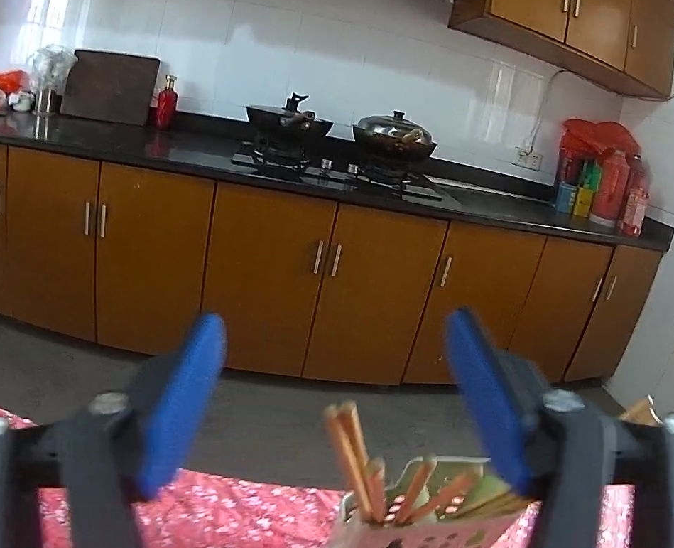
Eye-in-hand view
Of the two, the point at <498, 450> and the red bottle at <166, 101>, which is closest to the camera? Answer: the point at <498, 450>
What's the depth of the point at <227, 485> in this frame? Answer: 0.42m
Camera-to-dark chopping board at <111, 87> range? Answer: 1.54m
